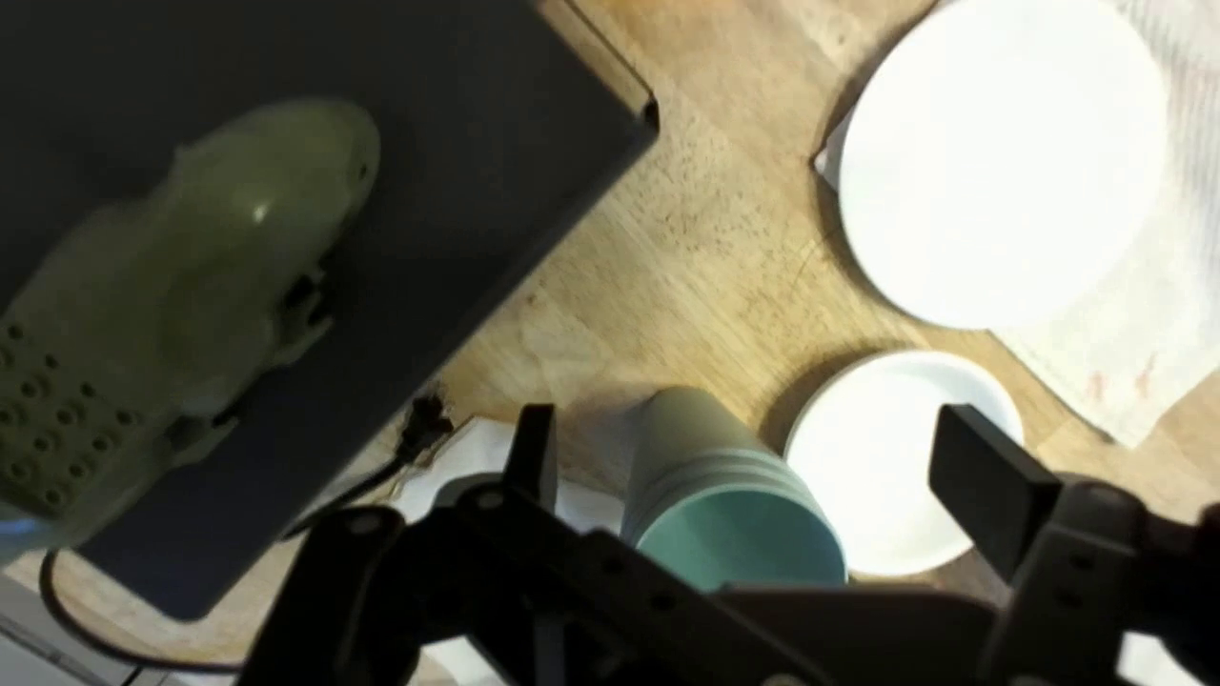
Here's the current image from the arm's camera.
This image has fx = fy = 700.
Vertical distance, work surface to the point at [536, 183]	0.207 m.
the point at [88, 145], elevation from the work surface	0.207 m.
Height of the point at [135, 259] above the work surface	0.256 m.
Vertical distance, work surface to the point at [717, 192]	0.000 m.
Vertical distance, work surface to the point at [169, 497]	0.207 m.
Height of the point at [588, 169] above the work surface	0.207 m.
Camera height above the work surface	0.392 m.
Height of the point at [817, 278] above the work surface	0.000 m.
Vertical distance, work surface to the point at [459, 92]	0.207 m.
